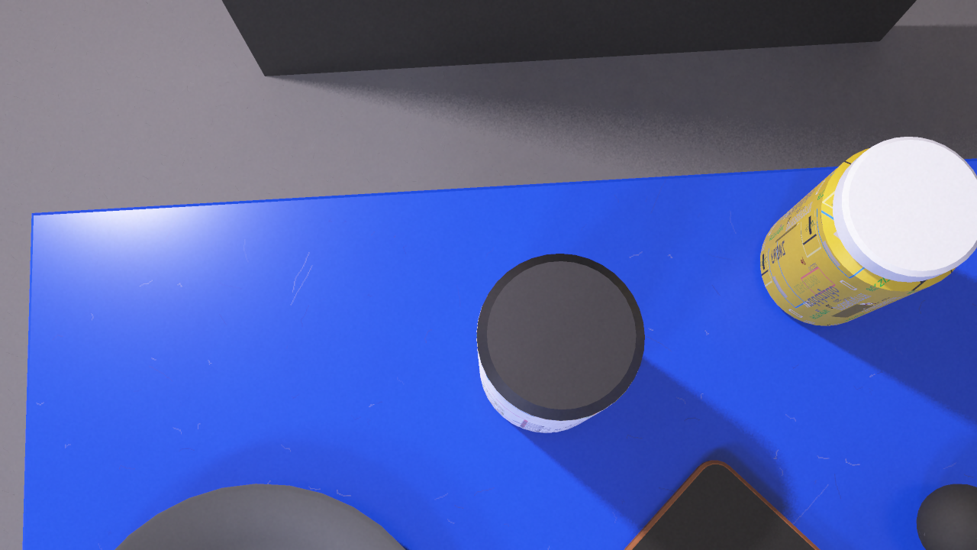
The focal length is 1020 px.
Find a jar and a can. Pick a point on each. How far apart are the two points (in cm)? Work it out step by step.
Jar: pixel (872, 232), depth ≈ 40.3 cm
Can: pixel (558, 341), depth ≈ 39.7 cm
Offset across the image ≈ 13.1 cm
Depth offset = 40.3 - 39.7 = 0.6 cm
Total distance = √(offset across the image² + depth offset²) = √(13.1² + 0.6²) = 13.1 cm
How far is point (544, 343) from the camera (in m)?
0.397
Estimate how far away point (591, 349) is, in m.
0.397
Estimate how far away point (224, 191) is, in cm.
119.7
